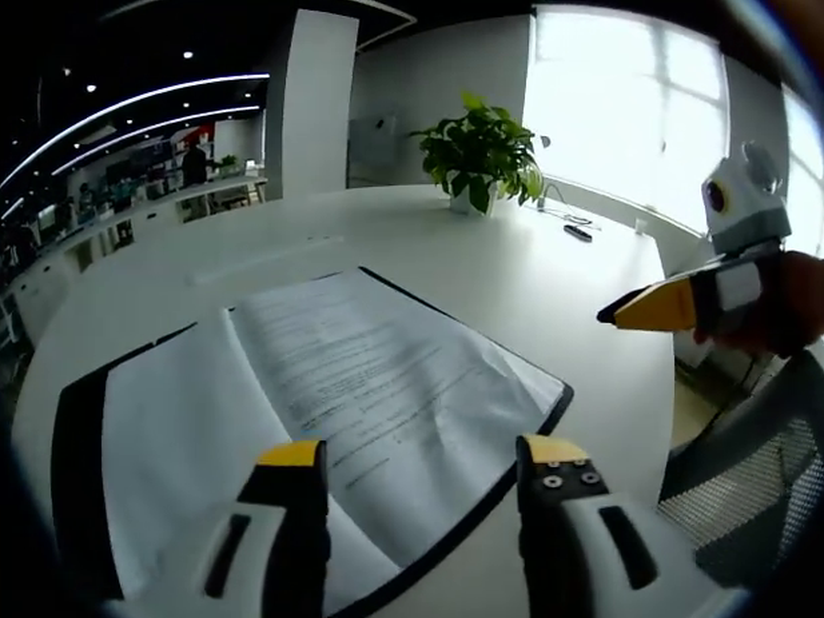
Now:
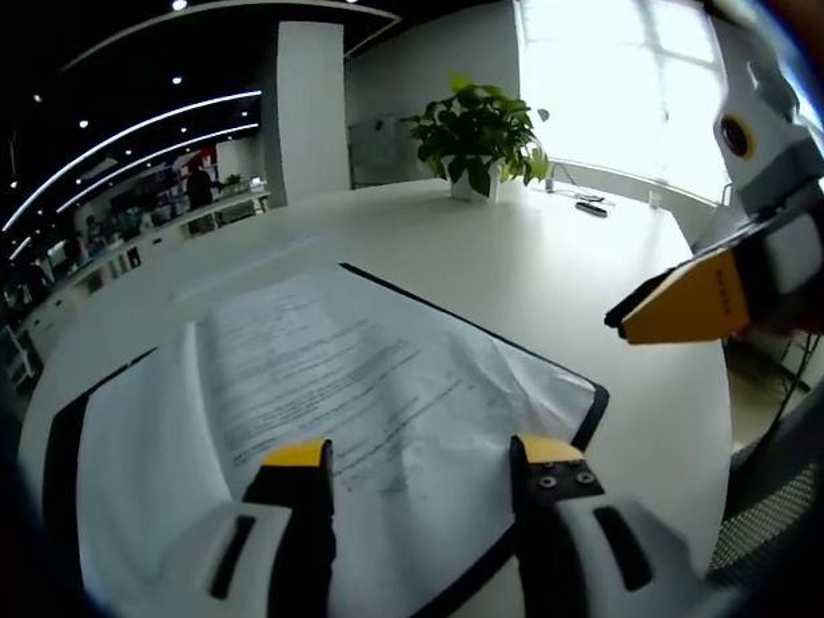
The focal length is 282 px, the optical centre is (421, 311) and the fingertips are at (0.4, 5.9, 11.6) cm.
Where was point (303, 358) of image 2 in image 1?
[346, 347]
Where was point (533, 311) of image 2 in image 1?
[520, 321]
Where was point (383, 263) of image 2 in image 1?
[397, 271]
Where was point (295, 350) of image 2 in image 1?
[338, 341]
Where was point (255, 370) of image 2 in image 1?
[306, 355]
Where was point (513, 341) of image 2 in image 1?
[506, 346]
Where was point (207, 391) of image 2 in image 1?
[261, 373]
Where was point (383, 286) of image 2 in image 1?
[400, 292]
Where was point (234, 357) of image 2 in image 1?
[282, 343]
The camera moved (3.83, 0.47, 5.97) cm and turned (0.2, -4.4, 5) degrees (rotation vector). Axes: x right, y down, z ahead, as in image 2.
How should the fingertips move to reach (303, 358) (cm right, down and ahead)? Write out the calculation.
In image 1: (346, 347)
Lens distortion: too large to triangulate
Estimated depth: about 17.9 cm
Right of the camera: about -8.0 cm
Down from the camera: about 3.2 cm
From the fingertips = (right, down, depth) - fingertips = (-8.0, 3.2, 17.9) - (0.4, 5.9, 11.6) = (-8.4, -2.7, 6.3) cm
Between the fingers? no
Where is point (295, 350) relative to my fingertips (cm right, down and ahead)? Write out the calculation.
In image 1: (338, 341)
Lens distortion: too large to triangulate
Estimated depth: about 18.5 cm
Right of the camera: about -8.9 cm
Down from the camera: about 2.8 cm
From the fingertips = (right, down, depth) - fingertips = (-8.9, 2.8, 18.5) - (0.4, 5.9, 11.6) = (-9.3, -3.1, 6.9) cm
Between the fingers? no
